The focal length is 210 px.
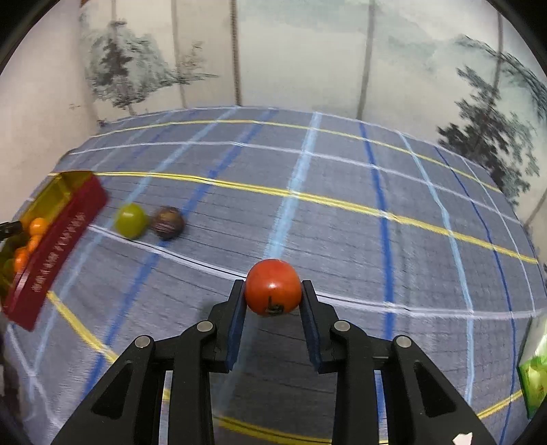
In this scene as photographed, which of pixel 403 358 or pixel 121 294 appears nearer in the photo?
pixel 403 358

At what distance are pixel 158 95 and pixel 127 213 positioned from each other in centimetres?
126.9

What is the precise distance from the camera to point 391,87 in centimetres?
52.6

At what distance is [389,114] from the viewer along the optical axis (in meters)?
0.605

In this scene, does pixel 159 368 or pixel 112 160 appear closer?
pixel 159 368

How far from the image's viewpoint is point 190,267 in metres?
0.168

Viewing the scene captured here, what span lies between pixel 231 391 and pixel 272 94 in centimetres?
88.2

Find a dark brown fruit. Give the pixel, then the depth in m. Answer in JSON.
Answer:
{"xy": [168, 223], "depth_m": 0.177}

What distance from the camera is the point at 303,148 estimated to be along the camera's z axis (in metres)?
0.306

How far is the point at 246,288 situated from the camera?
0.107 m

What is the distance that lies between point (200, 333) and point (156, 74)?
141.7 cm

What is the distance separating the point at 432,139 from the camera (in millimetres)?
557

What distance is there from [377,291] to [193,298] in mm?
147

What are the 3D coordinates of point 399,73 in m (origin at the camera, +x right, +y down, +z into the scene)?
(0.447, -0.556, 0.472)

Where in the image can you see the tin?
(58, 246)

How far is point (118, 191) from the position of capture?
0.247 meters

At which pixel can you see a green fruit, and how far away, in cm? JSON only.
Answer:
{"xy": [130, 221], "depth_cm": 17.1}

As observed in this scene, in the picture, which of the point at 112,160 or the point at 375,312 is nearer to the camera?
the point at 375,312

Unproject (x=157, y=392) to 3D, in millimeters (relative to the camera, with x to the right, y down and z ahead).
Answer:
(-41, 57, 50)

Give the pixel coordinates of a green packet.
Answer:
[533, 373]

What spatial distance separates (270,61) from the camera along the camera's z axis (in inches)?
23.58

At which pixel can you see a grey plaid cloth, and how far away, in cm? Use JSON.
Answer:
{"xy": [342, 223], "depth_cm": 20.1}

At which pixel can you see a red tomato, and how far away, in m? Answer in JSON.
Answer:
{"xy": [272, 287], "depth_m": 0.100}
